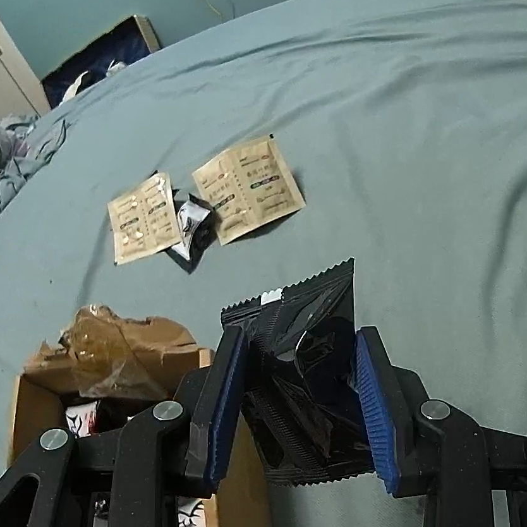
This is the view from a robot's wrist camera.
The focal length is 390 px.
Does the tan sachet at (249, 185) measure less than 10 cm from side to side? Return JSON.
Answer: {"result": true}
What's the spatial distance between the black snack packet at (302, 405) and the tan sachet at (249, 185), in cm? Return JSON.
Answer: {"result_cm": 26.0}
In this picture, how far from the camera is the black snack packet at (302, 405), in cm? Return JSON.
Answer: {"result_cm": 10.8}
